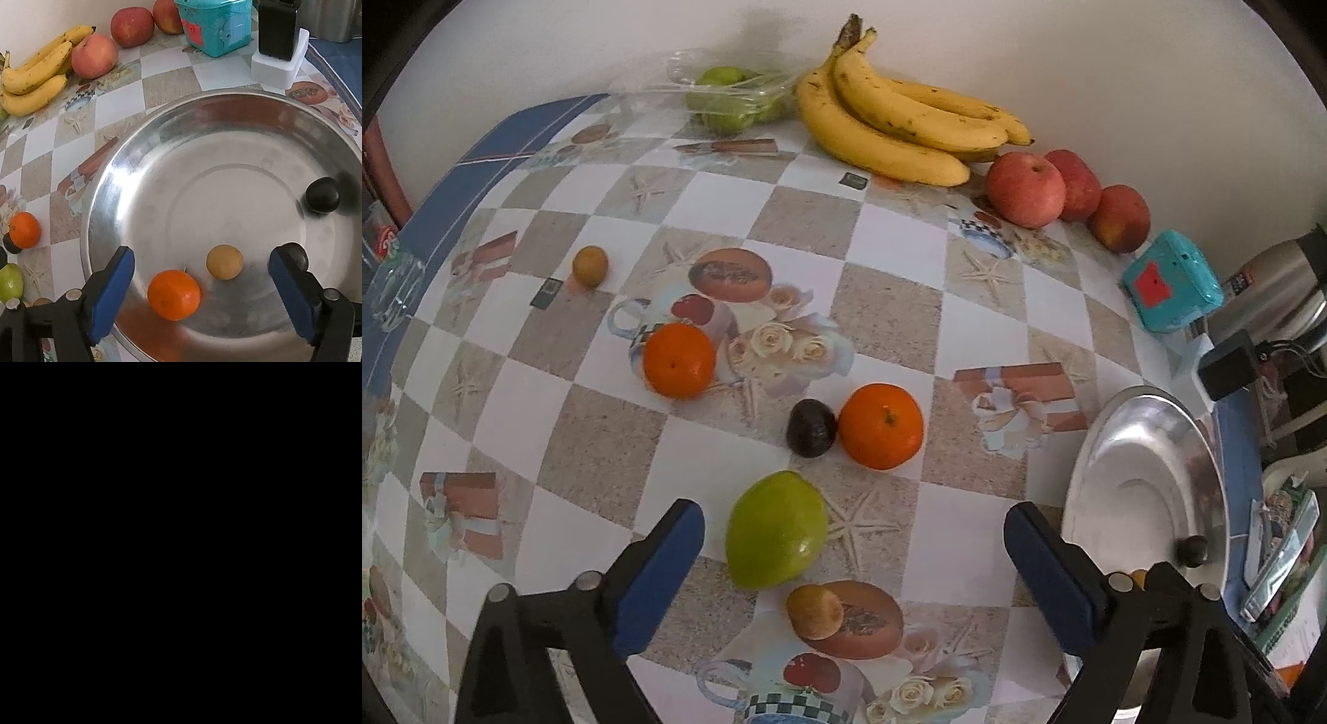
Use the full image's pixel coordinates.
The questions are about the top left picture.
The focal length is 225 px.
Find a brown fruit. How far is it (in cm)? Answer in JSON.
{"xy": [224, 262], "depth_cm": 14.5}
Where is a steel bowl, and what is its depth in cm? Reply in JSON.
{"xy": [113, 173], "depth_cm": 18.0}
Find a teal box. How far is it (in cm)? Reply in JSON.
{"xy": [214, 18], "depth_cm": 20.0}
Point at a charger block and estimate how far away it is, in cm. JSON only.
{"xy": [278, 31], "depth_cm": 16.7}
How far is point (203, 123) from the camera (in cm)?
19.9
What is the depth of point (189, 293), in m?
0.134
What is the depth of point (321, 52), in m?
0.240
